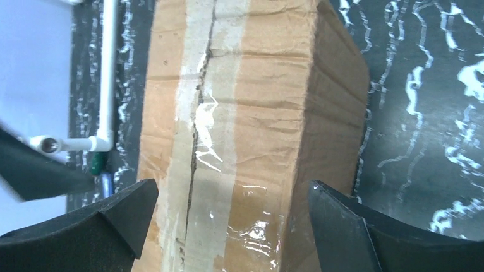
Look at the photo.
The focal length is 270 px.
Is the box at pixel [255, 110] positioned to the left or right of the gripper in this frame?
right
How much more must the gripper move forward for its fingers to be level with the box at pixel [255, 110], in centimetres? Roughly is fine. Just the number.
4
